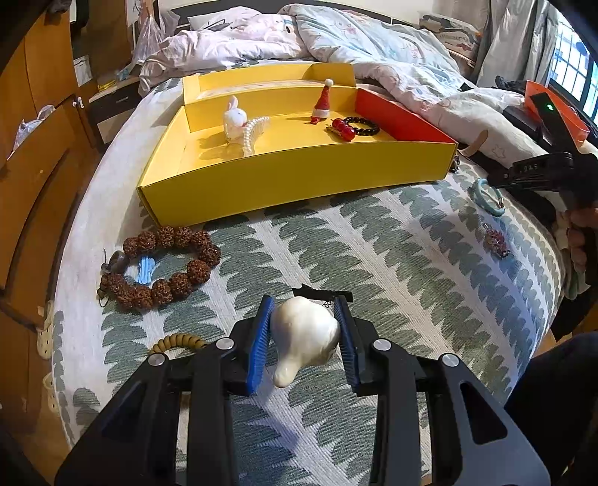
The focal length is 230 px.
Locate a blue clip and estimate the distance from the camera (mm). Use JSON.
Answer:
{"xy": [145, 270], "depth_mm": 168}

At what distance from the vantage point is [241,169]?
0.171 meters

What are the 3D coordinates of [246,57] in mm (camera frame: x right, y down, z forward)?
(-209, -729, 670)

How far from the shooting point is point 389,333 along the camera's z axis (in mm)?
157

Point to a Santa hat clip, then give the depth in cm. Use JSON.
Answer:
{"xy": [322, 101], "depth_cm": 32.2}

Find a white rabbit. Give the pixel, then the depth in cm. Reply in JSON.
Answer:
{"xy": [234, 119], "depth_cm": 26.4}

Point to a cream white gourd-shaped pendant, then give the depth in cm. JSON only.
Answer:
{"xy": [303, 333], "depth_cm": 9.1}

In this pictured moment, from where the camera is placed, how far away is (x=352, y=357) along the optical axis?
0.242ft

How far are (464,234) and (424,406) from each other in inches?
7.45

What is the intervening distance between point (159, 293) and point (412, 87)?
643 millimetres

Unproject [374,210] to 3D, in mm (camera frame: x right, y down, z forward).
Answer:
(75, -33, 224)

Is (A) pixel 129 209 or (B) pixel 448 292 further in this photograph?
(A) pixel 129 209

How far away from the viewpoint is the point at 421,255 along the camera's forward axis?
7.84 inches

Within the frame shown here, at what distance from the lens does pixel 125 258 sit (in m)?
0.163

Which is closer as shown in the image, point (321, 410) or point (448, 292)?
point (321, 410)

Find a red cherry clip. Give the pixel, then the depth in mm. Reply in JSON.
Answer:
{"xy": [342, 129], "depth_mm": 287}

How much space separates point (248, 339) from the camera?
0.269 ft

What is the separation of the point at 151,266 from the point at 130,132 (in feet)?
1.266

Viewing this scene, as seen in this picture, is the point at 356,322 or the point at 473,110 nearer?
the point at 356,322

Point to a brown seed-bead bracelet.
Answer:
(168,265)

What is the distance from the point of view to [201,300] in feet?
0.547

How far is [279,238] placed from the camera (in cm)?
20.8

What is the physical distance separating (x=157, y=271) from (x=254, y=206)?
0.348ft
